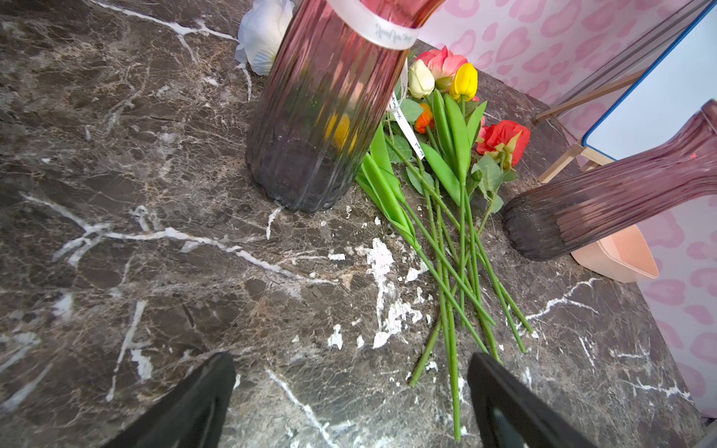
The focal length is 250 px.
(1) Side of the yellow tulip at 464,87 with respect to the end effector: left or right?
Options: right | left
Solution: right
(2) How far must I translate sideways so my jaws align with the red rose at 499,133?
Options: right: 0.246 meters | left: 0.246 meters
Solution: right: 0.246 meters
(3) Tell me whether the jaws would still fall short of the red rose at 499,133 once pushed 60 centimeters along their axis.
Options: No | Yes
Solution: No
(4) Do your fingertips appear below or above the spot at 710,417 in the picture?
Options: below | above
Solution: above
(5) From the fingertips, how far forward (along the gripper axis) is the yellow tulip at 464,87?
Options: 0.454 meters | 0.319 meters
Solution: 0.319 meters
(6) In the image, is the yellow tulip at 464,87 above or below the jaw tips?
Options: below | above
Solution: above
